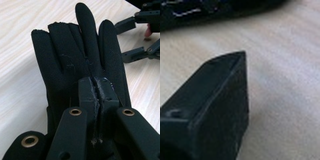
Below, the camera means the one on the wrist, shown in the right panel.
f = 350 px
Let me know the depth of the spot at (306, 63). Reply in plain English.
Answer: Roughly 11.6 centimetres from the viewpoint.
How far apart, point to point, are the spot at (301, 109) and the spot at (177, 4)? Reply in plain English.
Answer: Approximately 5.6 centimetres.
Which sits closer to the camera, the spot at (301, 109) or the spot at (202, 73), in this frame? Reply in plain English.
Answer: The spot at (202, 73) is in front.
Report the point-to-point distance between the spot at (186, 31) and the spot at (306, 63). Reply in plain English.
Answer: About 4.4 centimetres, straight-line.
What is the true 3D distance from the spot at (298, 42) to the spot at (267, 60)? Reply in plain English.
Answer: I get 1.2 centimetres.
